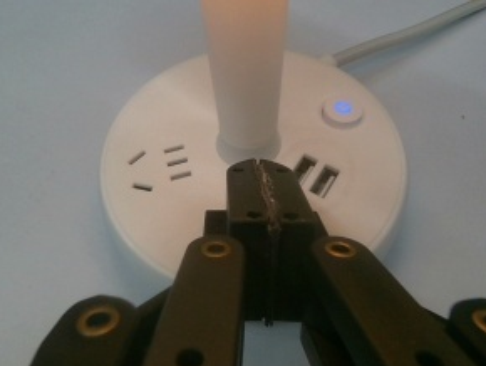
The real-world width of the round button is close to 0.015 meters.
